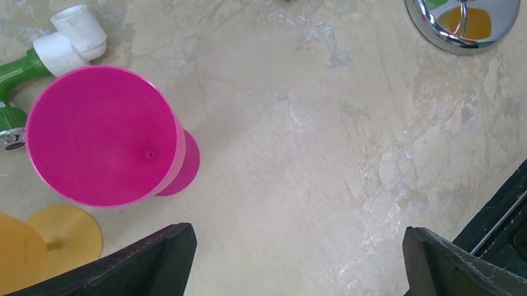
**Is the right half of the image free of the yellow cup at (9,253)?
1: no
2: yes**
2: yes

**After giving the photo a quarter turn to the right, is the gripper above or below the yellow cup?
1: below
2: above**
1: below

